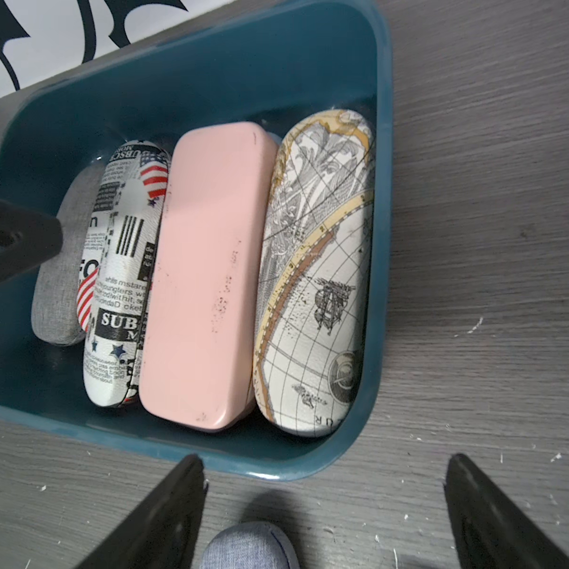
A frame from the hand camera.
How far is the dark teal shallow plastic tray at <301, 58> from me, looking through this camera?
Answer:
The camera is 21.4 centimeters from the dark teal shallow plastic tray at <301, 58>.
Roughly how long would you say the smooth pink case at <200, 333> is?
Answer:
around 15.9 centimeters
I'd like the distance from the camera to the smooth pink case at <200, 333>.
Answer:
It's roughly 17.4 centimeters from the lens.
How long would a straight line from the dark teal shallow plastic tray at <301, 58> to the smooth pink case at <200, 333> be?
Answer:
About 17.9 centimeters apart.
